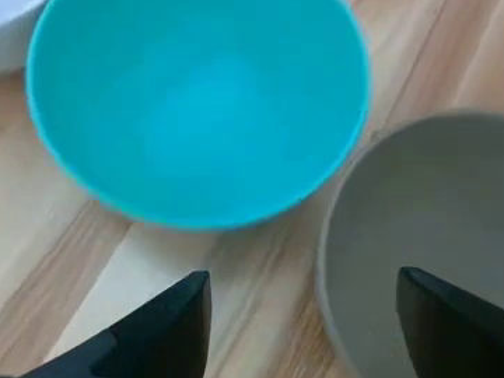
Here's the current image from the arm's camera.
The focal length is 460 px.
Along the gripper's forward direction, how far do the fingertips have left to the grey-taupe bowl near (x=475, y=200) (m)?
0.134 metres.

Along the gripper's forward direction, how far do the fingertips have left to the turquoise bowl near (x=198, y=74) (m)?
0.177 metres.

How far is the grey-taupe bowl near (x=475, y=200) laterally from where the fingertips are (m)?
Right: 0.105 metres.

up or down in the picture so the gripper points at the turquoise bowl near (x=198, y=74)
Up.

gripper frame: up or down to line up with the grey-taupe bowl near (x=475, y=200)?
Down.

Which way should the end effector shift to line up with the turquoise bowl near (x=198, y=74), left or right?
Left.

